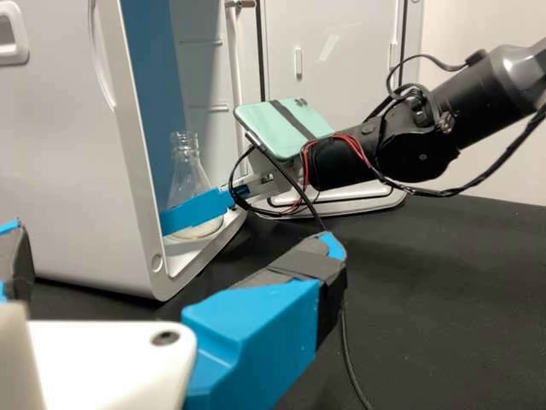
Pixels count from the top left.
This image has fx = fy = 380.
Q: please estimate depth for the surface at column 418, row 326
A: Around 37.3 cm.
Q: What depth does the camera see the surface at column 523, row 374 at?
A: I'd estimate 31.5 cm.
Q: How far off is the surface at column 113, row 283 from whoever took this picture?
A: 41.1 cm, roughly.
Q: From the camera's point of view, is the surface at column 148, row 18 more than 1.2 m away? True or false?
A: false
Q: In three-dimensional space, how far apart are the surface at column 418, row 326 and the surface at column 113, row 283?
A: About 31.5 cm, straight-line.
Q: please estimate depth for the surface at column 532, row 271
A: I'd estimate 45.2 cm.
